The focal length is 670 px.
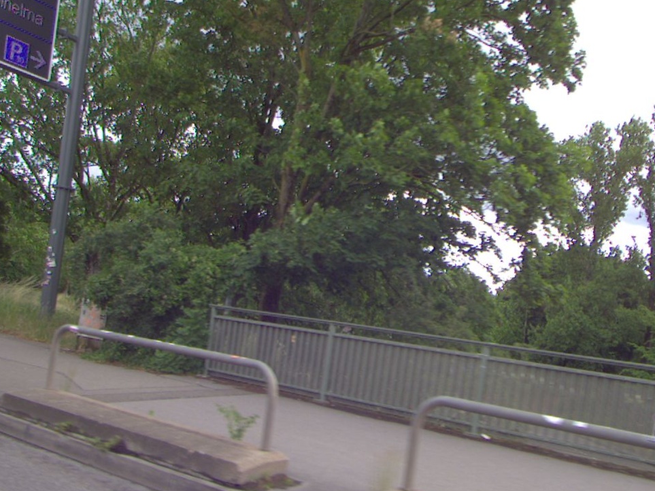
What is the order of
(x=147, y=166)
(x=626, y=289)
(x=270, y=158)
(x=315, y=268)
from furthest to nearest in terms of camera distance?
(x=626, y=289) > (x=147, y=166) > (x=270, y=158) > (x=315, y=268)

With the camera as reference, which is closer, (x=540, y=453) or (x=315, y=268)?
(x=540, y=453)

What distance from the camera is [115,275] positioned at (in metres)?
12.4

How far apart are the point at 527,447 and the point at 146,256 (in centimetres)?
727

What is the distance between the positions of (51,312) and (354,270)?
7.49m

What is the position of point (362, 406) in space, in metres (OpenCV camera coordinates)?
(0.52, 2.28, 9.68)

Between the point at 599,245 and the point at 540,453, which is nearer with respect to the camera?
the point at 540,453

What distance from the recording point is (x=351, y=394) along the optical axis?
9.82m

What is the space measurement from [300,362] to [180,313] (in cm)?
304

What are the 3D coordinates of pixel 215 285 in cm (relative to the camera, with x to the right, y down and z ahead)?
(-194, 70, 1189)

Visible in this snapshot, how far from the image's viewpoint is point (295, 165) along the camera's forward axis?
1265 centimetres

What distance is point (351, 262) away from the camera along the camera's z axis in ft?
37.8

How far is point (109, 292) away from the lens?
1214 cm

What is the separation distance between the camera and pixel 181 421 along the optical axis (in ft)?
24.4

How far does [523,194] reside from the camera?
14.7 metres

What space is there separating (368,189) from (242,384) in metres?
4.80

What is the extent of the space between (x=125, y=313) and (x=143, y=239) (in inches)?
59.6

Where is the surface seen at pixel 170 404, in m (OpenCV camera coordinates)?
(-1.95, 1.91, 8.35)

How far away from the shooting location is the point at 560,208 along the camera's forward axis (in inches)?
567

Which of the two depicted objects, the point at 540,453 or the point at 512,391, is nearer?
the point at 540,453

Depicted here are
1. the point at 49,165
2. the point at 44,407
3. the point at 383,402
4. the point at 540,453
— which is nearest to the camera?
the point at 44,407

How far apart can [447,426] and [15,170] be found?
16958mm

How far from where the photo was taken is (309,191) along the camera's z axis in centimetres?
1605
